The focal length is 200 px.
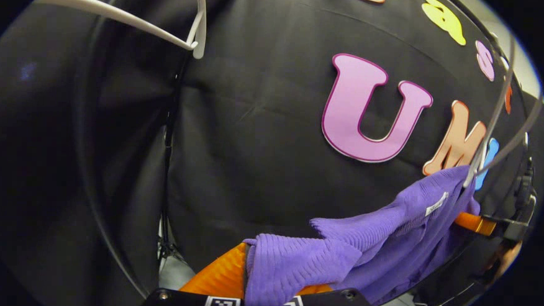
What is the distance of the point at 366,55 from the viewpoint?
0.407m

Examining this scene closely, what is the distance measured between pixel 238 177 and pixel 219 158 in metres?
0.077

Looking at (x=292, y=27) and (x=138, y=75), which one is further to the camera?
(x=292, y=27)

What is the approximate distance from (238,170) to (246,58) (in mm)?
316

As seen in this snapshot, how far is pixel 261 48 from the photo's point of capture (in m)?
0.399

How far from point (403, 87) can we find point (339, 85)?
195 millimetres

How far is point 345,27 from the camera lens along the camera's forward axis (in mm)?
382

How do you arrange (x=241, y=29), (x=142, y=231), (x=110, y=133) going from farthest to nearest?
(x=142, y=231) → (x=241, y=29) → (x=110, y=133)

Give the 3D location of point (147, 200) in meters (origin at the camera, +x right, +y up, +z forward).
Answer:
(-0.336, -0.147, 0.450)

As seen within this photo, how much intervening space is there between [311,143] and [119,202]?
490 millimetres

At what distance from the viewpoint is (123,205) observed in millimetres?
356

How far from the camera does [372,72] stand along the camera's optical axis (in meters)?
0.420

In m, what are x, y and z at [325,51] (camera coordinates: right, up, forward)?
(0.134, 0.274, 0.408)

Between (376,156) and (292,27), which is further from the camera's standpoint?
(376,156)

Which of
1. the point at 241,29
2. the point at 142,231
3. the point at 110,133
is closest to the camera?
the point at 110,133

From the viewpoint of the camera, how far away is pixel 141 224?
17.38 inches

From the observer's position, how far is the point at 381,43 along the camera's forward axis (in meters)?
0.390

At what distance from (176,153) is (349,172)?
0.474 m

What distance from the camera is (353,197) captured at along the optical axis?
1.826ft

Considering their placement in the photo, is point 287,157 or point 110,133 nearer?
point 110,133

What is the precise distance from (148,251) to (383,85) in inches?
35.09

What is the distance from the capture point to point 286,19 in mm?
374

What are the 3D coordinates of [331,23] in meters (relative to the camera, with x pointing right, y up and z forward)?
(0.158, 0.365, 0.379)
